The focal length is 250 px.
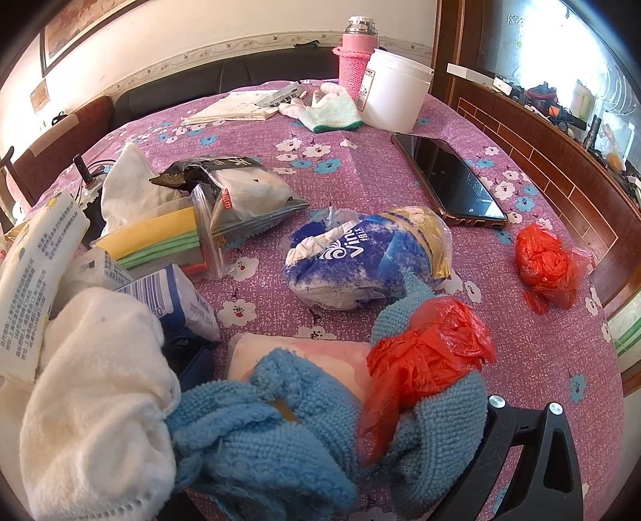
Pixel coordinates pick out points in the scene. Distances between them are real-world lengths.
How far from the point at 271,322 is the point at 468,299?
0.380 feet

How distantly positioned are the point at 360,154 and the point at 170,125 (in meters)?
0.400

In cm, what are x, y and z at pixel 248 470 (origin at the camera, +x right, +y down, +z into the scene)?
(-1.6, 4.6, 4.4)

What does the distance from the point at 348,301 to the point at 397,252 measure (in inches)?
1.28

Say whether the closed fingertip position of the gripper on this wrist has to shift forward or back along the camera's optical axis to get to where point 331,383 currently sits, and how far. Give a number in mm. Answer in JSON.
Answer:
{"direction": "back", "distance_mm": 56}

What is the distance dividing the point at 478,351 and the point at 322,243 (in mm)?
88

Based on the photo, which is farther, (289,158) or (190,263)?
(289,158)

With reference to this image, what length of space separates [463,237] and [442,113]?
24.4 centimetres

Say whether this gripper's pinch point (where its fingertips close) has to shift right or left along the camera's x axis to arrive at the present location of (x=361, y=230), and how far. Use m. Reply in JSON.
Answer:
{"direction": "right", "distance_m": 0.022}

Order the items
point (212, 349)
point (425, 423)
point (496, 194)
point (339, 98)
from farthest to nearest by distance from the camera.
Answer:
point (339, 98) → point (496, 194) → point (212, 349) → point (425, 423)

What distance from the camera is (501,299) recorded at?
0.128 m

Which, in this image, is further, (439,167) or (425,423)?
(439,167)

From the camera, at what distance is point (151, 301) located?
0.077 meters

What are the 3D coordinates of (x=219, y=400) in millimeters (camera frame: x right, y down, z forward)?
(-28, 36, 61)

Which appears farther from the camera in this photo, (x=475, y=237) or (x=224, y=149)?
(x=224, y=149)

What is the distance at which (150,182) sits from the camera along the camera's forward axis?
0.158m

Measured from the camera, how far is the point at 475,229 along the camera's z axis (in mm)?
169

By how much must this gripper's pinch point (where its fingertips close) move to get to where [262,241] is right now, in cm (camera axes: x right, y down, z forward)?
(-3.6, -5.9, 2.6)

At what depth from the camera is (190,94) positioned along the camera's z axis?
99.8 centimetres

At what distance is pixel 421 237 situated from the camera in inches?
4.51

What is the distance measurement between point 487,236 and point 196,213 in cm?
21.7

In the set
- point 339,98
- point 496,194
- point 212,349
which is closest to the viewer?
point 212,349

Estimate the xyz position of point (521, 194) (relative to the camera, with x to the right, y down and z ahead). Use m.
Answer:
(0.207, -0.083, 0.175)

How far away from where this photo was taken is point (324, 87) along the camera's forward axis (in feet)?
0.898

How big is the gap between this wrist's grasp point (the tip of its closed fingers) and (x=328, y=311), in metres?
0.020

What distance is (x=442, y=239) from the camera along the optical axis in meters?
0.114

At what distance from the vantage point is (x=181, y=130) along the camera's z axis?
31.2 centimetres
